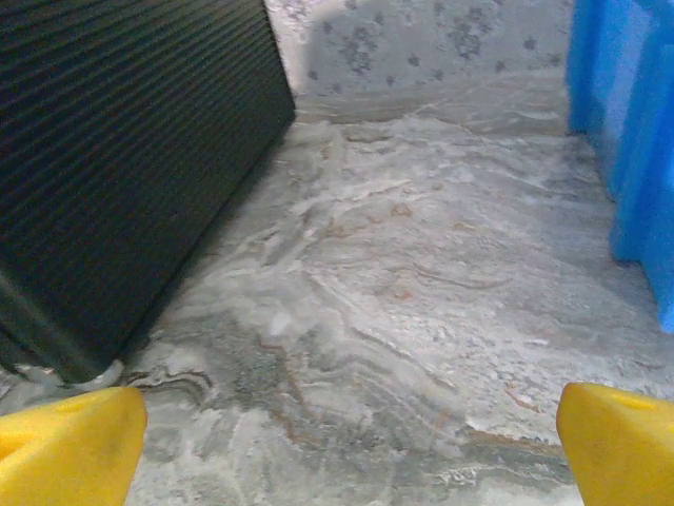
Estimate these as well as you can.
- Depth reading at pixel x=274, y=181, in cm?
- roughly 33.4cm
- For my depth test, please say which of pixel x=441, y=278 and pixel x=489, y=142 is the farther object.
- pixel x=489, y=142
- Is the separation between pixel x=634, y=275 and the camera under 30cm? (Y/N)
- Y
